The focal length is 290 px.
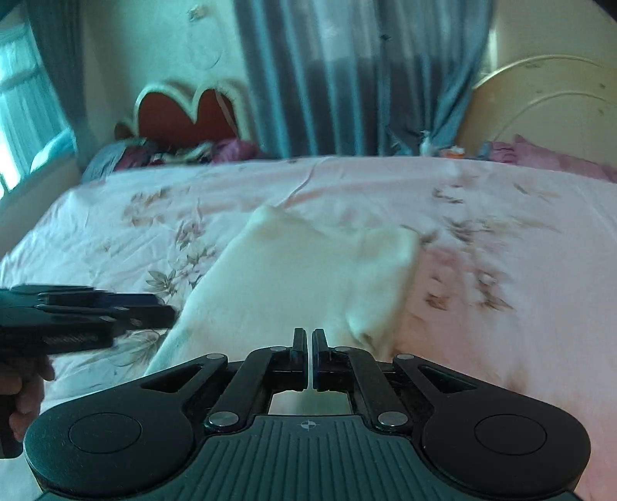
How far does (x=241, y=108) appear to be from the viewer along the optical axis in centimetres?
155.6

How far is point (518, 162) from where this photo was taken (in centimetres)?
105.8

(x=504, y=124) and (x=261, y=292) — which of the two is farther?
(x=504, y=124)

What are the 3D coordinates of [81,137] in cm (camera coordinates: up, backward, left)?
(107.7, -165.3, 188.9)

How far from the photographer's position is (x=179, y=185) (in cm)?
54.7

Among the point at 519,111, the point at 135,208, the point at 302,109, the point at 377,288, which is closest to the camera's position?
the point at 377,288

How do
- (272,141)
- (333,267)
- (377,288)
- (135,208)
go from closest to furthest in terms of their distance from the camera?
(377,288) < (333,267) < (135,208) < (272,141)

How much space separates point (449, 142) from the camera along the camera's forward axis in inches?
48.36

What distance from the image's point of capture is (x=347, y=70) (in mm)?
1210

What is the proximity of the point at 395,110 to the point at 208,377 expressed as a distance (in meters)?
1.52

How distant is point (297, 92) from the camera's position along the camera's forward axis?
1.37m

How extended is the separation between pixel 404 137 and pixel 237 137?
40.58 inches

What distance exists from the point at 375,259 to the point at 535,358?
17.4cm

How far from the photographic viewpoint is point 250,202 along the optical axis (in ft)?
1.48

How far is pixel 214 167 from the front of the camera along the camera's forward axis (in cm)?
60.6

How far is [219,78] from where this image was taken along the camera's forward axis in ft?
4.85

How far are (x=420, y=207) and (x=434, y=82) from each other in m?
1.21

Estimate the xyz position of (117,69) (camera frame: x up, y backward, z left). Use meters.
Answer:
(1.648, -1.570, 1.596)

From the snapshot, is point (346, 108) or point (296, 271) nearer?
point (296, 271)

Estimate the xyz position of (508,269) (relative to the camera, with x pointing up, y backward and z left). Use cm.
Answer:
(-0.4, -25.4, -21.3)

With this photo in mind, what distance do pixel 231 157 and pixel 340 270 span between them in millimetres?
1563

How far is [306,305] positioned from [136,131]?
2.44m

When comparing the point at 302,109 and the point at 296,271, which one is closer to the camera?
the point at 296,271
